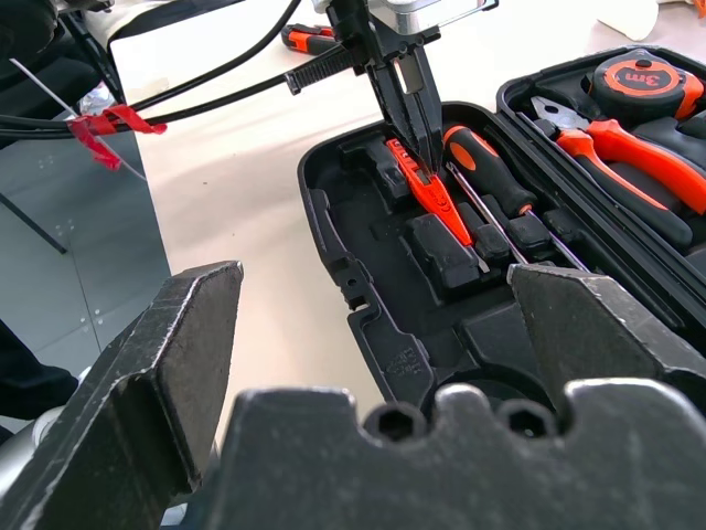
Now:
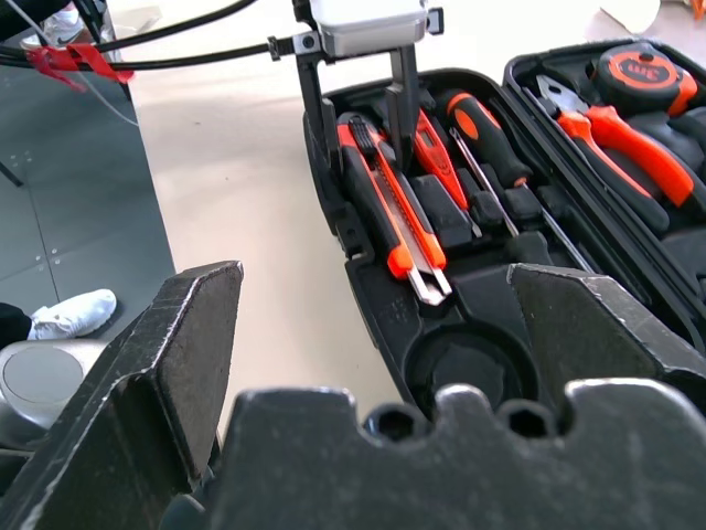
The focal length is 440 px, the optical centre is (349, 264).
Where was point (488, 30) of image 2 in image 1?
[479, 57]
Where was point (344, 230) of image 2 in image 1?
[345, 280]
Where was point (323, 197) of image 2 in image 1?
[323, 247]
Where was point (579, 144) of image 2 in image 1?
[583, 162]
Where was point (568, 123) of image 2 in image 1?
[569, 142]
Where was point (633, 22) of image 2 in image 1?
[634, 29]
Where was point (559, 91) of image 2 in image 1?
[556, 110]
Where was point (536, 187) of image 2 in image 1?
[542, 212]
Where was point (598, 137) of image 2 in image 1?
[602, 152]
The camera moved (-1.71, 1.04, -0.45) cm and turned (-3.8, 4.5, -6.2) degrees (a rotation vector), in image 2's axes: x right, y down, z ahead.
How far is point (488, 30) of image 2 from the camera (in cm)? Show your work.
Same point in image 1: (479, 57)
Lens distortion: small
With the camera's turn undone = (479, 57) rotated by (3.8, -4.5, 6.2) degrees = (469, 39)
Disparity in x = 469 - 488 = -19 px
Pixels from centre = 469 - 349 = 120 px
Depth = (focal length × move right - pixels from centre × move ahead) / disparity = (440 × (-1.71) - 120 × (-0.45)) / (-19) = (-752.4 - (-54)) / (-19) = -698.4 / (-19) = 36.8 cm
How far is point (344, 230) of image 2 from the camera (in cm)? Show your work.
Same point in image 1: (345, 280)
Lens distortion: small
With the camera's turn undone = (345, 280) rotated by (3.8, -4.5, 6.2) degrees = (310, 248)
Disparity in x = 310 - 344 = -34 px
Pixels from centre = 310 - 349 = -39 px
Depth = (focal length × move right - pixels from centre × move ahead) / disparity = (440 × (-1.71) - (-39) × (-0.45)) / (-34) = (-752.4 - 17.55) / (-34) = -769.95 / (-34) = 22.6 cm
